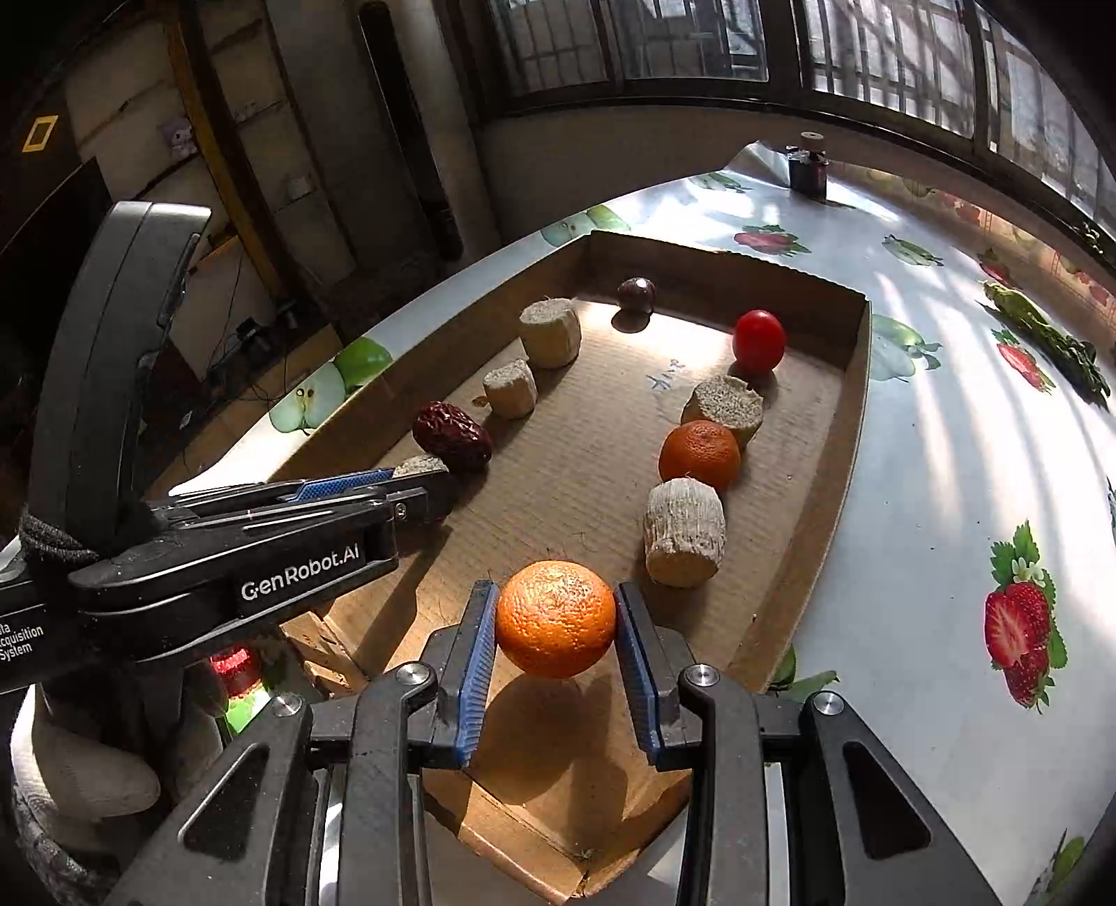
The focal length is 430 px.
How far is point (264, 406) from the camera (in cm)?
130.8
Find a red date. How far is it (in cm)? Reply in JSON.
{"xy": [443, 429], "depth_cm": 18.1}
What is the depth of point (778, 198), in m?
0.399
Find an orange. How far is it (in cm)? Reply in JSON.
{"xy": [556, 611], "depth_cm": 10.4}
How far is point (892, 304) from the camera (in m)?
0.229
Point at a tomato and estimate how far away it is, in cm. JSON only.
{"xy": [757, 338], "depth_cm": 18.3}
